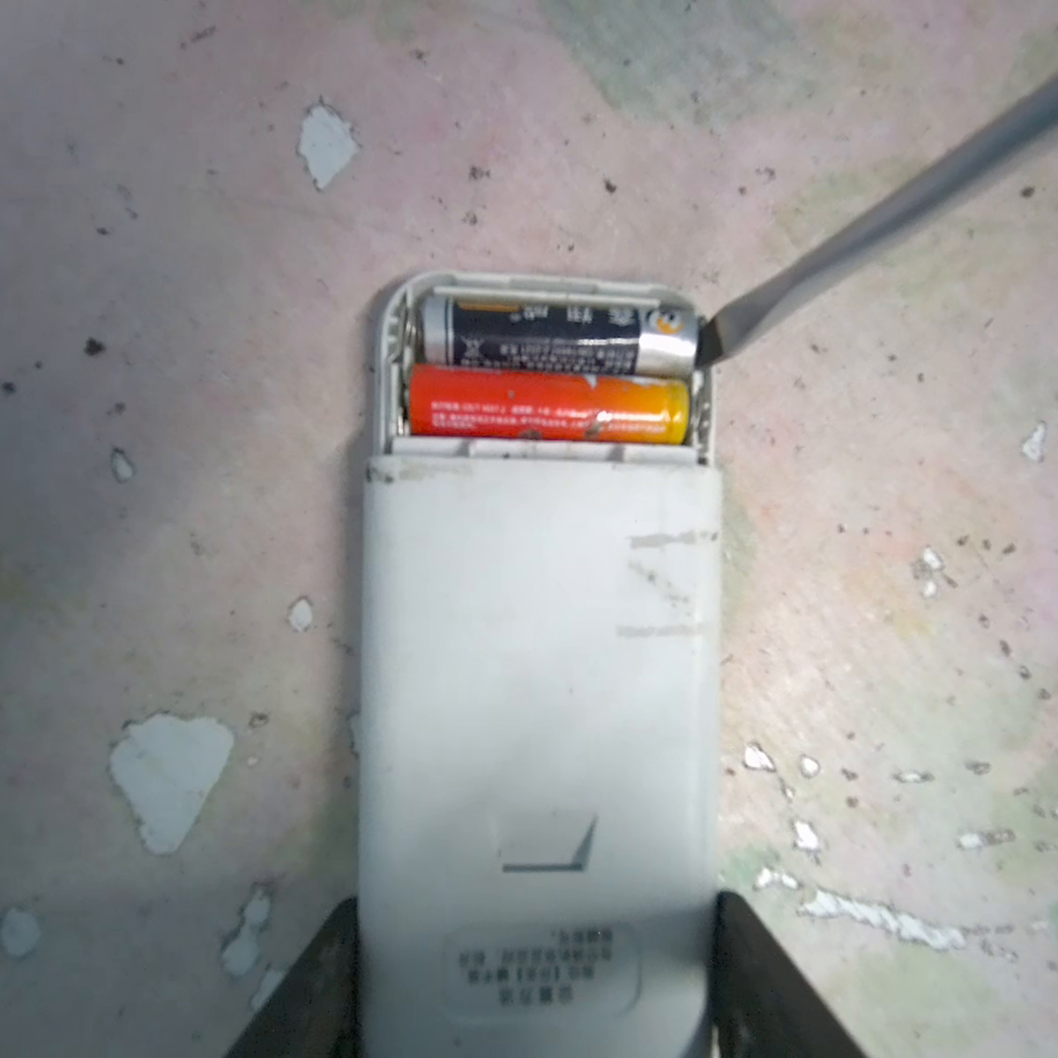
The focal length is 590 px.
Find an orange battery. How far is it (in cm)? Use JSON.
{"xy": [466, 402], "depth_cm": 8.9}
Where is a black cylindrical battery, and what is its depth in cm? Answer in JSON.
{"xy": [479, 328], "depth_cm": 9.5}
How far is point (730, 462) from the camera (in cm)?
10.6
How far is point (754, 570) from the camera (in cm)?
10.6
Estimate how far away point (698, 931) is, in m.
0.086
